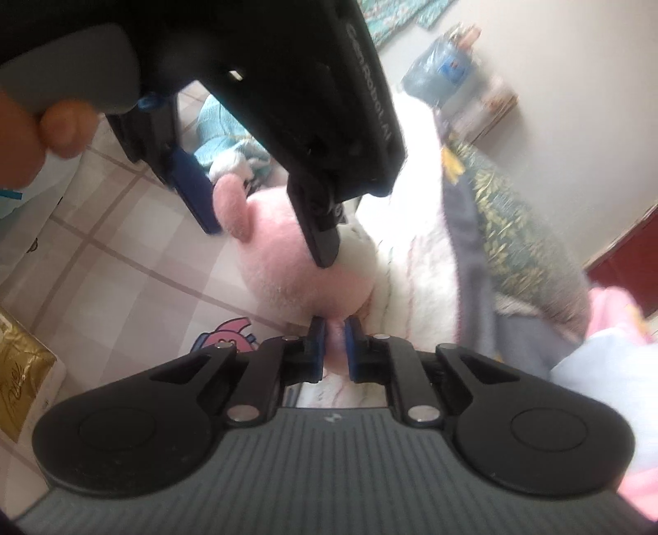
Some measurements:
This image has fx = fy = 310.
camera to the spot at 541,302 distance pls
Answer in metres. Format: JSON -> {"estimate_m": 0.338}
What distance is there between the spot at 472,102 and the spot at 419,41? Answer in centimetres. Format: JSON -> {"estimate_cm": 46.7}
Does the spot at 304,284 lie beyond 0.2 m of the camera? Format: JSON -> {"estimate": false}
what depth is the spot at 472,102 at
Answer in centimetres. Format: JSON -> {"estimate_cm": 135.0}
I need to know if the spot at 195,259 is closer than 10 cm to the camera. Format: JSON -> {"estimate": false}
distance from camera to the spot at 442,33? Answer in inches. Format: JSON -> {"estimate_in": 51.1}
